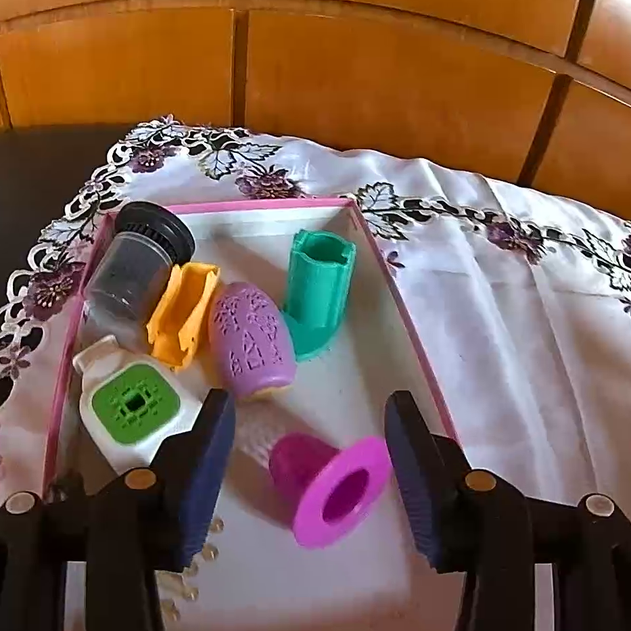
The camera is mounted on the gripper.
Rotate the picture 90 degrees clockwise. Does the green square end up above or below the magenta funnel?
above
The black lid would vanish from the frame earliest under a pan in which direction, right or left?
right
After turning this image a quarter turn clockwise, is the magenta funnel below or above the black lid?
below
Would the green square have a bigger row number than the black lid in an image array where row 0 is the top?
yes
